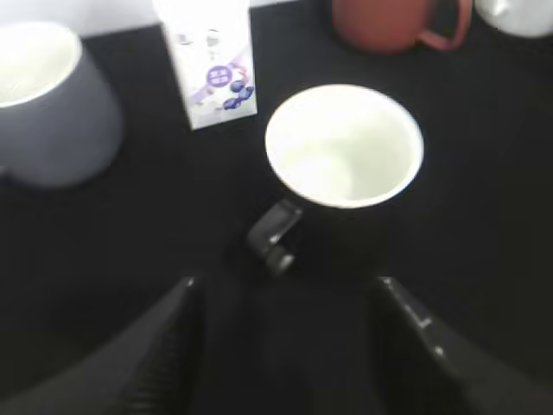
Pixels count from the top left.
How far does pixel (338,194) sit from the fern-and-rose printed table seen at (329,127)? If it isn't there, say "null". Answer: null
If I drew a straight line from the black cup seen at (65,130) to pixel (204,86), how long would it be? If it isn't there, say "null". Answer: 98 mm.
